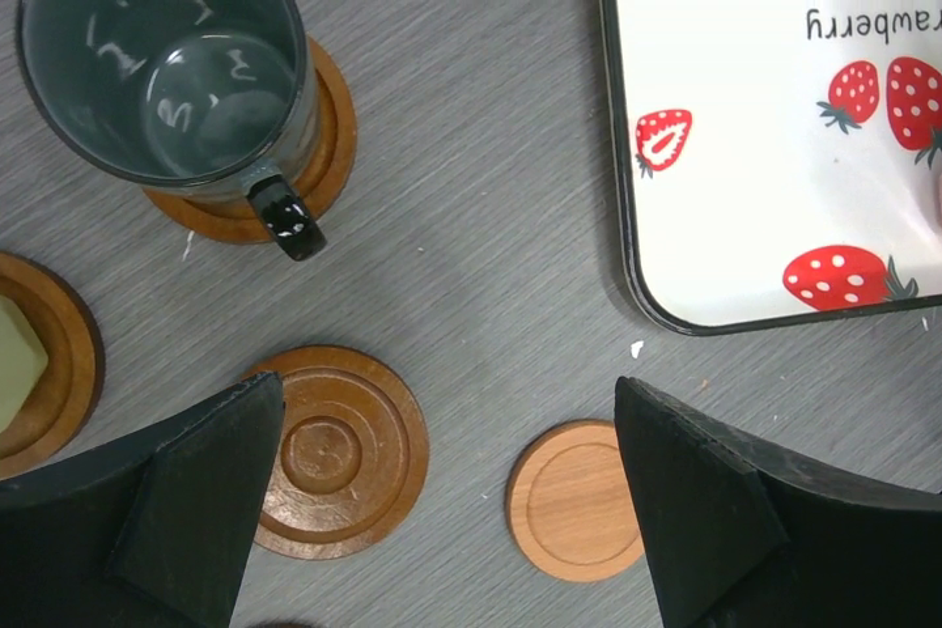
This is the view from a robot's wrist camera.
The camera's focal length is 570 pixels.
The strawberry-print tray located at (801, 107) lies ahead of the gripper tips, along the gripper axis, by 211 mm.
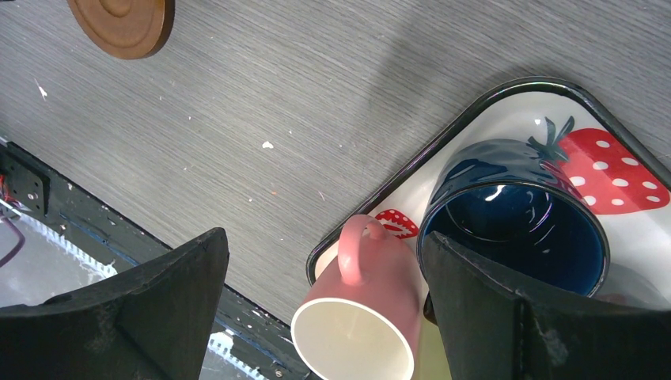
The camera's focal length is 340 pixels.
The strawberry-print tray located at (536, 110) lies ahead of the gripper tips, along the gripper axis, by 96 mm.
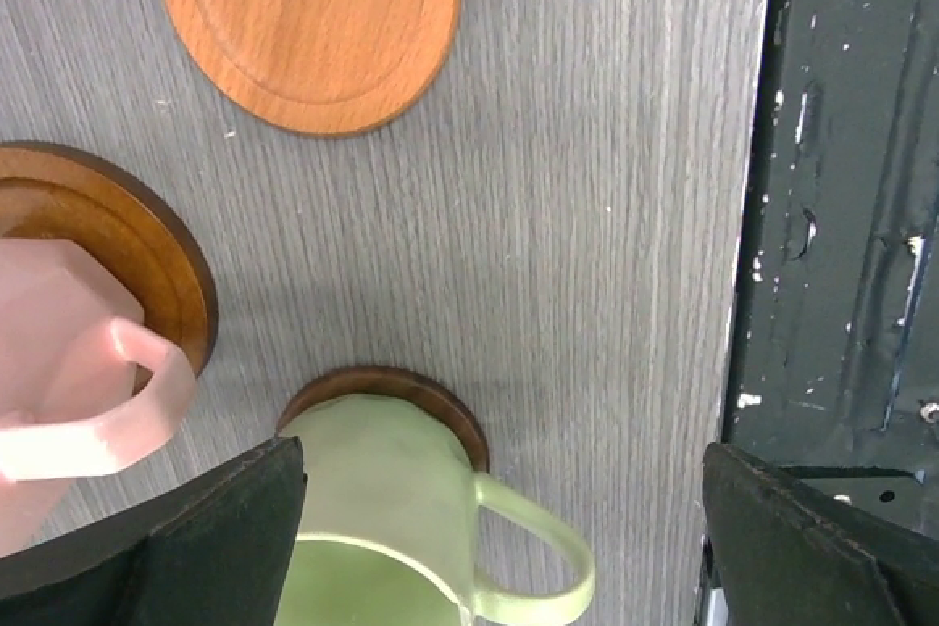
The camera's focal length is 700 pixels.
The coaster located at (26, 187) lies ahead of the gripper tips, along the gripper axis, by 116 mm.
